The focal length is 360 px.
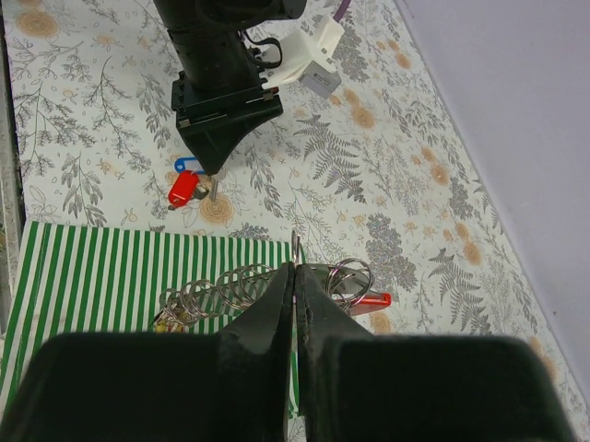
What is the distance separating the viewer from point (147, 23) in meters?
0.474

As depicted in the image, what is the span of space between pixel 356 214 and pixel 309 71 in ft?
0.755

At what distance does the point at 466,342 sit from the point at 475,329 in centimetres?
57.6

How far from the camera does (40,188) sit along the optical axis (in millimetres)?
345

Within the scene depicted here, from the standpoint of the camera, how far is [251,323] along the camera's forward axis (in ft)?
0.279

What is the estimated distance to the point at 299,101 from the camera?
0.545 meters

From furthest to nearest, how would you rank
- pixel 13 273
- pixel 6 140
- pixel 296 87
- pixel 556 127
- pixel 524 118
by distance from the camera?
pixel 524 118 → pixel 556 127 → pixel 296 87 → pixel 6 140 → pixel 13 273

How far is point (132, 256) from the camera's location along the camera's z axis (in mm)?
354

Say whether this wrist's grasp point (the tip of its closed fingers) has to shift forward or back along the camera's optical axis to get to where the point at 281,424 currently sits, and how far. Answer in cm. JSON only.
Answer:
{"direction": "back", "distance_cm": 7.9}

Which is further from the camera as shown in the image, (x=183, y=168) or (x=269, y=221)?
(x=269, y=221)

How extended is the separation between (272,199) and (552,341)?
54.0 centimetres

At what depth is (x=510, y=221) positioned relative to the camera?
2.204ft

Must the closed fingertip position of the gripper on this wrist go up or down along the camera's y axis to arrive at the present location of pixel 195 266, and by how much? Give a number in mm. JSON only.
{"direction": "down", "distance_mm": 25}

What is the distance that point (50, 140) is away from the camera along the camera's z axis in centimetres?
36.6

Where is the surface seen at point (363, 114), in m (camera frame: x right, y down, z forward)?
(0.109, -0.185, 0.602)

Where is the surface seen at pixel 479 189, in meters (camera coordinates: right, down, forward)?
(0.342, -0.068, 0.676)

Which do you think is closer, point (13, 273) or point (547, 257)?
point (13, 273)

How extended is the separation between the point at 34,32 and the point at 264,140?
28.3cm

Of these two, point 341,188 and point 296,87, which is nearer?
point 341,188

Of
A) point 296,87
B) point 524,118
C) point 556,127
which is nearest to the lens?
point 296,87

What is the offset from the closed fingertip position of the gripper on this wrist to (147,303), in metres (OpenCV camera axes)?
(-0.143, 0.056, 0.194)

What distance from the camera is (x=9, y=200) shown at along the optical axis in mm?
330

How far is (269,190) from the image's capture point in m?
0.463

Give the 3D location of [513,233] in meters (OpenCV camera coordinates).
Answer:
(0.402, 0.015, 0.666)

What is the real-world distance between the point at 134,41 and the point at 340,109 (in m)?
0.309

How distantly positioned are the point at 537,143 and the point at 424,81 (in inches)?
9.69

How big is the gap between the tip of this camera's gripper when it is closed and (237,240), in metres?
0.265
